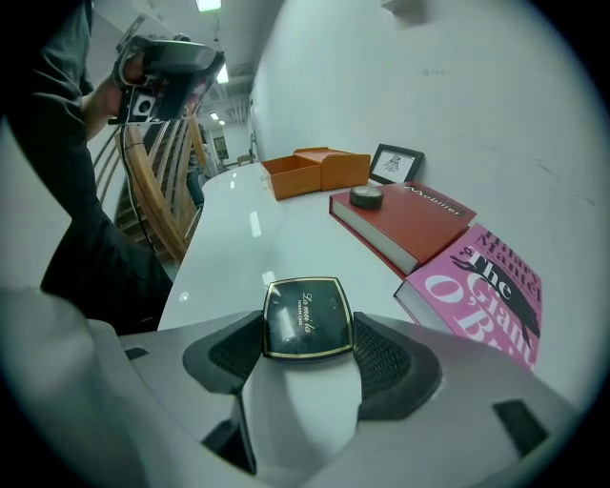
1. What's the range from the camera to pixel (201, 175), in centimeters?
Approx. 192.3 cm
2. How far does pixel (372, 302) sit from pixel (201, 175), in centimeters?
Approx. 278.4 cm
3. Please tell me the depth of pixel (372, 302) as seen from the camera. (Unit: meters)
Approx. 0.127 m
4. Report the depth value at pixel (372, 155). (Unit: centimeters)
Approx. 42.1 cm
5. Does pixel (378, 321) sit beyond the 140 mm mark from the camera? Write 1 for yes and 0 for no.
0
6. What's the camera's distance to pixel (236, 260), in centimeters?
Approx. 18.5 cm
